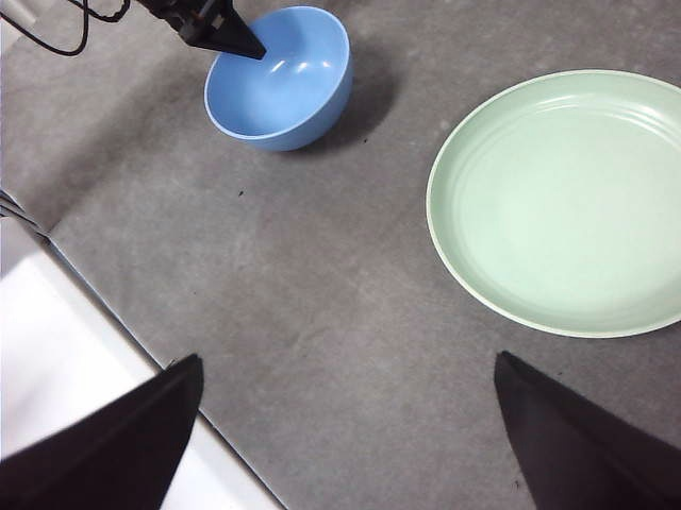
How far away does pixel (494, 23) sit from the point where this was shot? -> 0.427 m.
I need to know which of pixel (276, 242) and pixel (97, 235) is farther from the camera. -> Pixel (97, 235).
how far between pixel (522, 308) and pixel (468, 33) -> 0.262 m.
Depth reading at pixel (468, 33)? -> 0.431 m.
